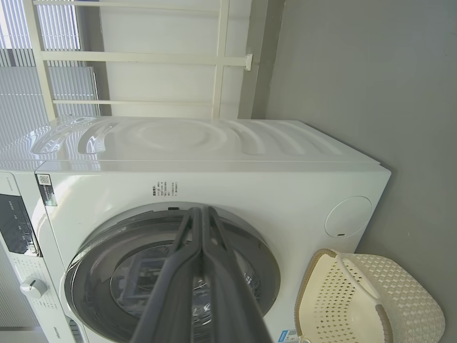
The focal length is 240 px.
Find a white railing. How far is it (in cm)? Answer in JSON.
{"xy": [44, 56], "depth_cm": 87.1}
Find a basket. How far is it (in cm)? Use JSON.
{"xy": [359, 281], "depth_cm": 39.4}
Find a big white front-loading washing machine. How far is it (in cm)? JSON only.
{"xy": [91, 188], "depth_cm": 40.7}
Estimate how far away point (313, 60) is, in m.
0.735
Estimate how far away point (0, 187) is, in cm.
40.4
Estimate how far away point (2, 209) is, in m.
0.425
